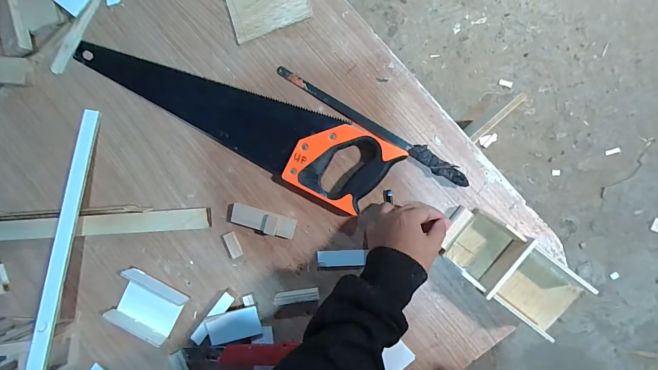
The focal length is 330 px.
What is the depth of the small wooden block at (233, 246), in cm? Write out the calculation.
Endpoints: (227, 232), (238, 257)
Physical span ~ 4.1 cm
Apparent span = sqrt((238 - 227)**2 + (257 - 232)**2) = 27 px
Distance from the camera = focal length * physical span / apparent span = 330 * 4.1 / 27 = 50.1 cm
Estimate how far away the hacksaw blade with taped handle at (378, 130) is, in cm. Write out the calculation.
Endpoints: (282, 67), (469, 185)
Physical span ~ 31.8 cm
Apparent span = sqrt((469 - 282)**2 + (185 - 67)**2) = 221 px
Distance from the camera = focal length * physical span / apparent span = 330 * 31.8 / 221 = 47.5 cm
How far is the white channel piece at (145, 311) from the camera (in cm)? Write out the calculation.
Endpoints: (119, 274), (183, 308)
Physical span ~ 11.0 cm
Apparent span = sqrt((183 - 119)**2 + (308 - 274)**2) = 72 px
Distance from the camera = focal length * physical span / apparent span = 330 * 11.0 / 72 = 50.4 cm
